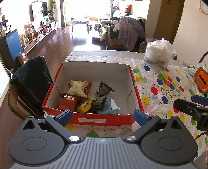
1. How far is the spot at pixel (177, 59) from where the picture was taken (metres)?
0.747 metres, roughly.
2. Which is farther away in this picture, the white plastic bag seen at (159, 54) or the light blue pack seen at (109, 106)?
The white plastic bag, by depth.
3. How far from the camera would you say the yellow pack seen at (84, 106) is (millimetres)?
The yellow pack seen at (84, 106) sits about 303 millimetres away.
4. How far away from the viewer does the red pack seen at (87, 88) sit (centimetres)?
About 39.4 centimetres from the camera.
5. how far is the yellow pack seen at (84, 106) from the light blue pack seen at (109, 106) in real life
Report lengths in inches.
The distance is about 3.2 inches.
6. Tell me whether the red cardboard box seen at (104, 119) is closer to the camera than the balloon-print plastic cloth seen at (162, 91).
yes
